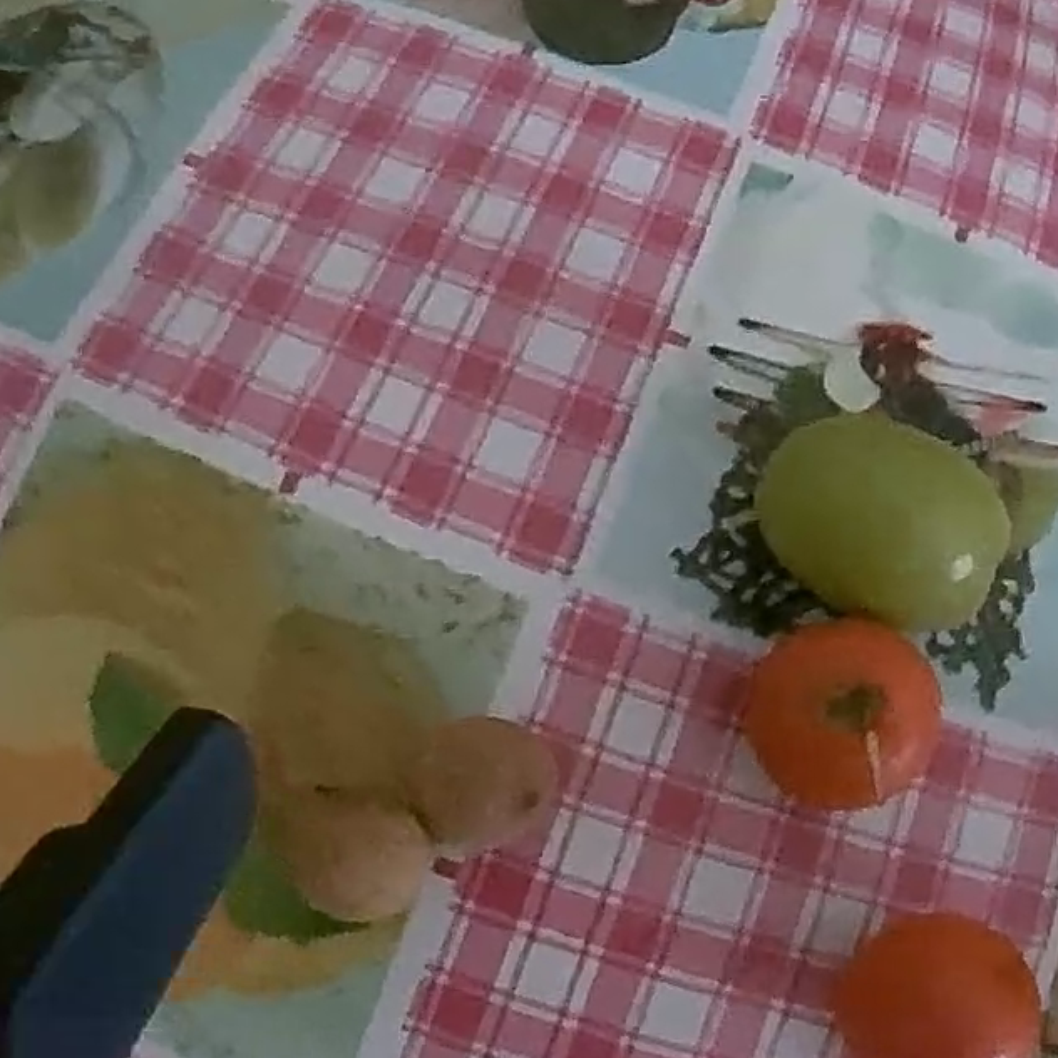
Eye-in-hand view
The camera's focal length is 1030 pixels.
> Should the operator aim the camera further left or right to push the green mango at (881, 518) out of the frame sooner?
Left
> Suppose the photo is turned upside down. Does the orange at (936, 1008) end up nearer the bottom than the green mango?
No
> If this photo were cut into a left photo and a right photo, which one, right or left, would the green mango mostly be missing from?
Left
